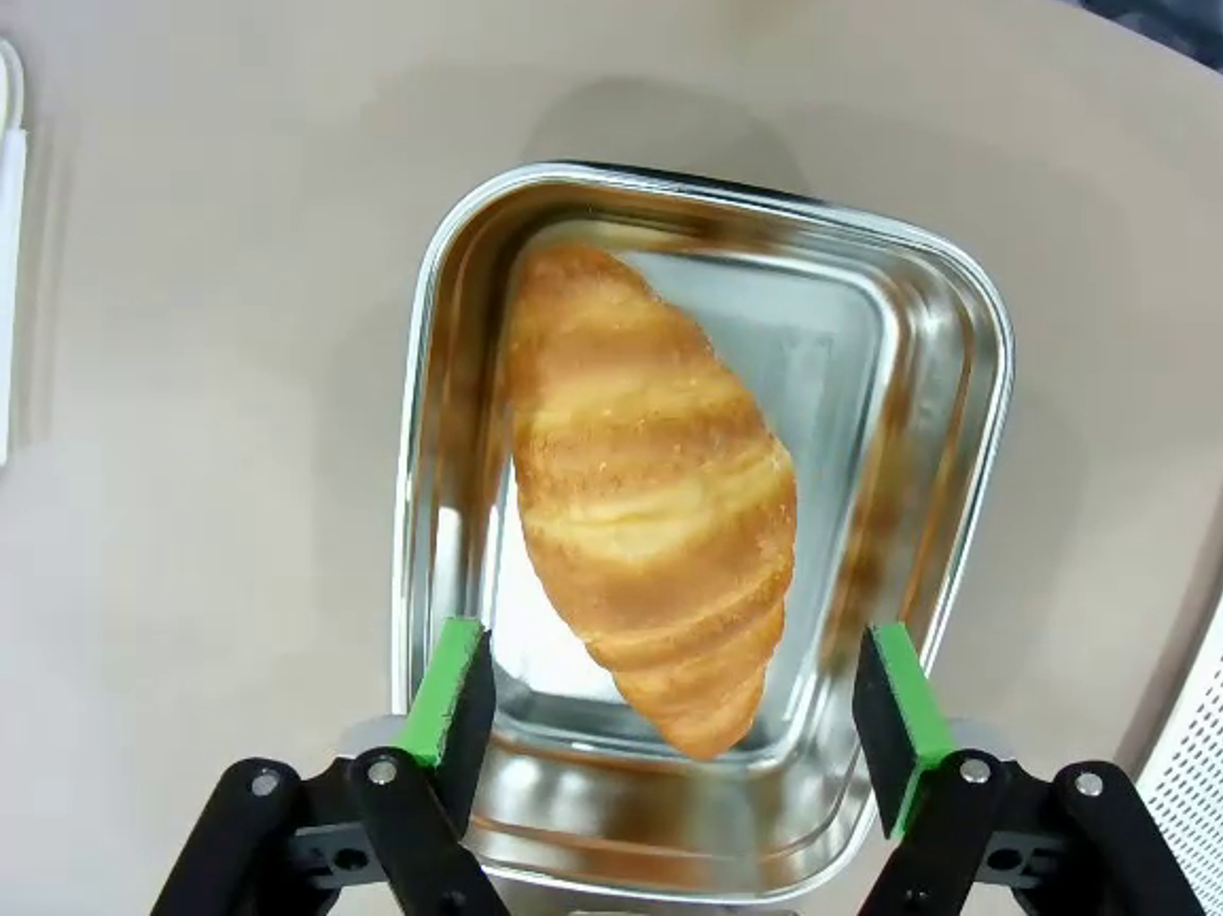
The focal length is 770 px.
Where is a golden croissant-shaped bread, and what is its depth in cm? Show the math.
Pixel: (658, 482)
Edge pixels: (520, 510), (793, 489)
Apparent size = √((793 - 520)² + (510 - 489)²) = 274 px
Real size ≈ 6.6 cm
Distance from the camera = focal length · real size / apparent size = 770 · 6.6 / 274 = 18.5 cm
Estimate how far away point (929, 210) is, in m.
0.199
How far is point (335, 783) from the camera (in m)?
0.092
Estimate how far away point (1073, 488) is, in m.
0.221
